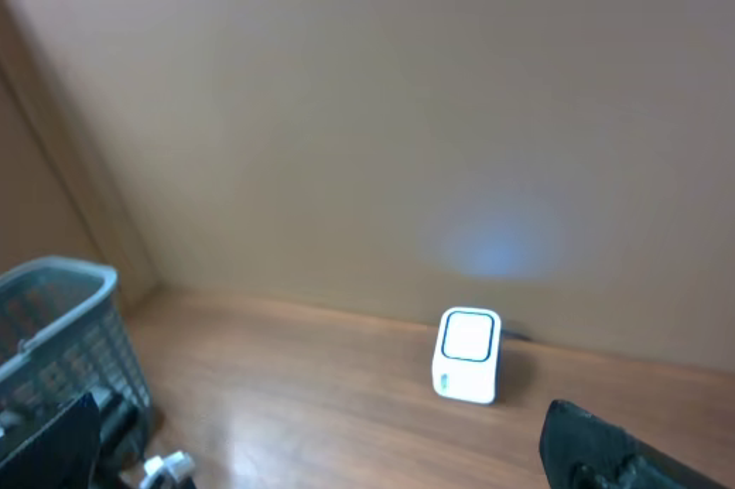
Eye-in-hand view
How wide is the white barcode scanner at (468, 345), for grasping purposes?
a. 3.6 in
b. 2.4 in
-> a.
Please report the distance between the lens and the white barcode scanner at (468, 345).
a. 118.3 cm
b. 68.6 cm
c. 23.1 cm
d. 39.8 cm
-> b.
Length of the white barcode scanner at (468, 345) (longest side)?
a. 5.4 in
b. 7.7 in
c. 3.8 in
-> a.
